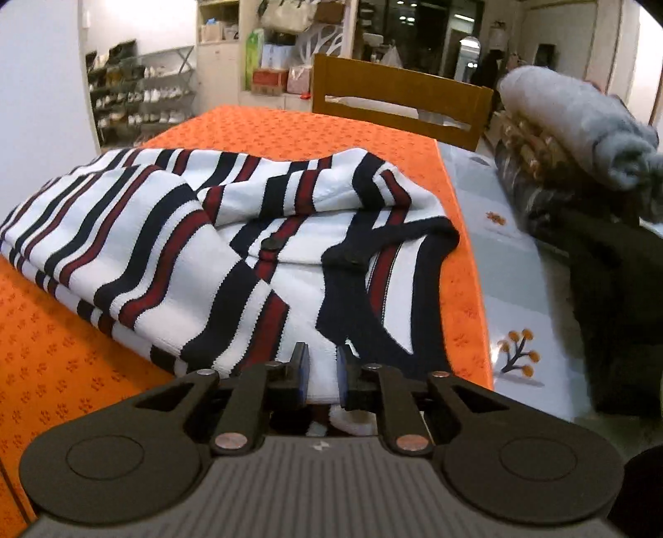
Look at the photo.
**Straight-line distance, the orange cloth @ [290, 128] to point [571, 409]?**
0.522 metres.

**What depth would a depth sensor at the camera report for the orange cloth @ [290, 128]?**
0.466 metres.

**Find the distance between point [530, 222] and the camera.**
0.313 metres.

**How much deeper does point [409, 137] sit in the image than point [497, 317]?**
0.266 metres.

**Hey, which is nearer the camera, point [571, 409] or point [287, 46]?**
Point [571, 409].

